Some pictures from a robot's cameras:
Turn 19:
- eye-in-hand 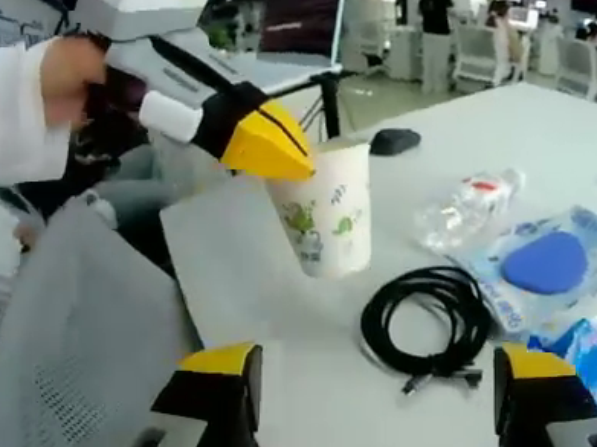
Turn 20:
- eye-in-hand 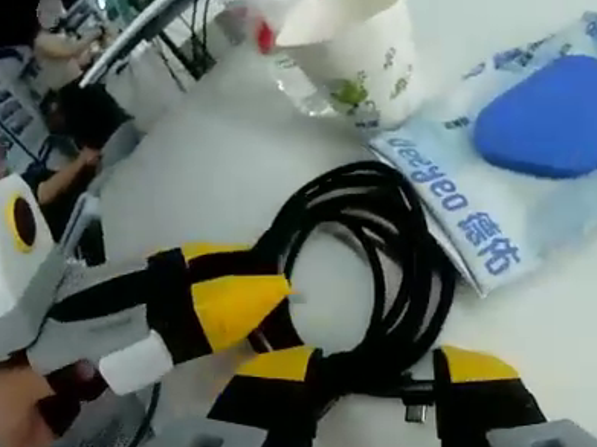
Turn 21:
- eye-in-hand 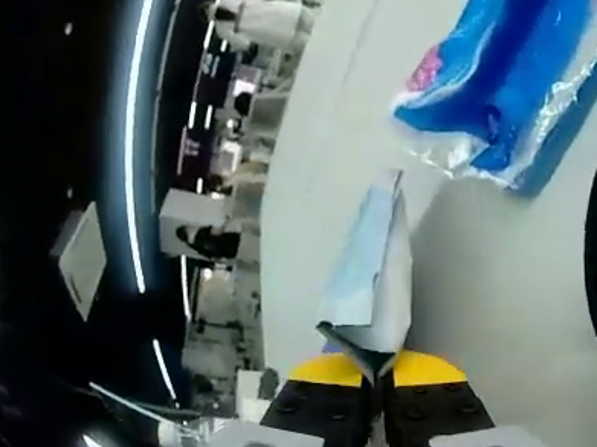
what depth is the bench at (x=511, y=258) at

105 mm

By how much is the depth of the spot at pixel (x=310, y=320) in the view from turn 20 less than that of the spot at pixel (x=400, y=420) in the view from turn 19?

38 mm

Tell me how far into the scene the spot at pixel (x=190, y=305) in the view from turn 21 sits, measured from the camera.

4997 mm

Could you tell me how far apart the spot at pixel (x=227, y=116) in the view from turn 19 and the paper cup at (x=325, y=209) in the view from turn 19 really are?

77 mm

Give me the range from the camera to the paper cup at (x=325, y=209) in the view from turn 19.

187 mm

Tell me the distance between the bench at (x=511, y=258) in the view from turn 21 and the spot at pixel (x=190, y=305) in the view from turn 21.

5413 mm

